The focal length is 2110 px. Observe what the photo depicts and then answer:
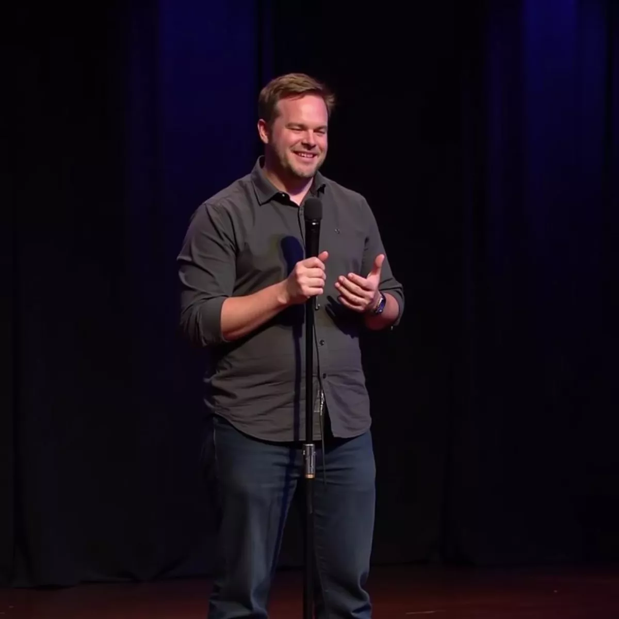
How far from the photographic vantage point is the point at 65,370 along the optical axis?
764 centimetres

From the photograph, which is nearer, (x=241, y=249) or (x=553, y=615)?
(x=241, y=249)

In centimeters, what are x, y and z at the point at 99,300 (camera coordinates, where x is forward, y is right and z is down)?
(770, -76, -3)

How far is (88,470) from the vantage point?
7.70 meters

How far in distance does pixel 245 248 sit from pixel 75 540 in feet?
11.2

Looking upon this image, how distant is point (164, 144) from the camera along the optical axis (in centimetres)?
768

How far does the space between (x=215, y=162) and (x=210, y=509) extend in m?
1.29

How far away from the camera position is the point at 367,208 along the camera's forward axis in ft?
16.0

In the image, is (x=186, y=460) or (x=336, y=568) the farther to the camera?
(x=186, y=460)

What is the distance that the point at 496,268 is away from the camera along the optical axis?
852cm

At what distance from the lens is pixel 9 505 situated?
7523 mm

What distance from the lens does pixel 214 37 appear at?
775 cm

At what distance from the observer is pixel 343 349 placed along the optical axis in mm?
4574

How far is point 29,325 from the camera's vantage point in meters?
7.53

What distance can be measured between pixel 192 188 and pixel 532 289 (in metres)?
1.59

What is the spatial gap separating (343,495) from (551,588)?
3556 millimetres

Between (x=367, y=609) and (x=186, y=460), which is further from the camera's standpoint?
(x=186, y=460)

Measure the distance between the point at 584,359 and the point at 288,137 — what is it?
4.42 m

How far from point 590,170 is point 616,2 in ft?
2.31

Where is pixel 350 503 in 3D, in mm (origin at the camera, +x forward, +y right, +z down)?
(4457, 87, 410)

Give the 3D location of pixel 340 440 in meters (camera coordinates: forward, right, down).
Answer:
(4.47, 0.07, 0.28)
